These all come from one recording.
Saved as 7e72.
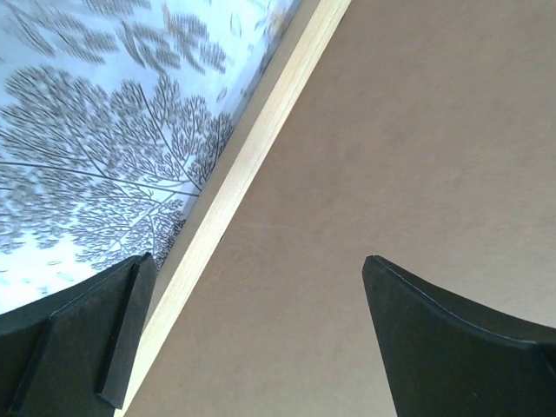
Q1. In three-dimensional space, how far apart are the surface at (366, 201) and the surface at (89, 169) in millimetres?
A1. roughly 137 mm

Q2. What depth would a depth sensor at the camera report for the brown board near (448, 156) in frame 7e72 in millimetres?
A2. Approximately 194 mm.

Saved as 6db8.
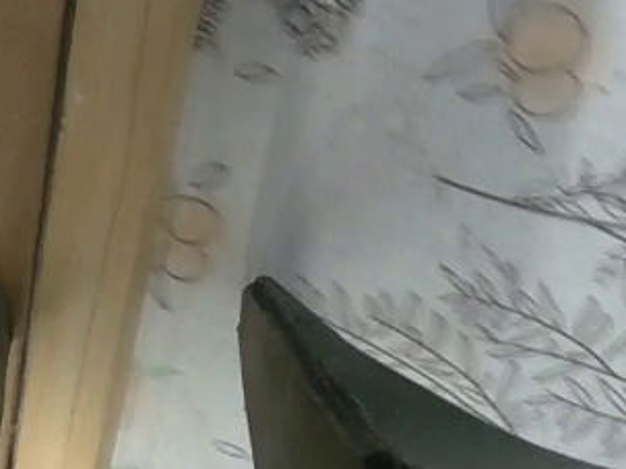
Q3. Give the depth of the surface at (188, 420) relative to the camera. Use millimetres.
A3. The depth is 169 mm.

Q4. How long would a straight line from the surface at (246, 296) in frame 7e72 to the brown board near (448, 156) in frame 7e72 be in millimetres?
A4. 133 mm

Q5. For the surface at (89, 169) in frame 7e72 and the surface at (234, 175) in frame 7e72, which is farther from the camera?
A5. I'd go with the surface at (234, 175) in frame 7e72.

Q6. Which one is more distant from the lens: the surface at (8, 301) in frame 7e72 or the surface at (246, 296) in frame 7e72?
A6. The surface at (246, 296) in frame 7e72 lies farther out.

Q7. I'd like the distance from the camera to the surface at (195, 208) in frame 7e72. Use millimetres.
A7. It's roughly 199 mm from the lens.

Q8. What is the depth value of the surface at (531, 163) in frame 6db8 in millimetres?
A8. Close to 140 mm.

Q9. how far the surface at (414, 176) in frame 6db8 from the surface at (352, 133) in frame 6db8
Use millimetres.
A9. Around 12 mm, point to point.

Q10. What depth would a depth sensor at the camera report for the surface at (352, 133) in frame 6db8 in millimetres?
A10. About 141 mm.

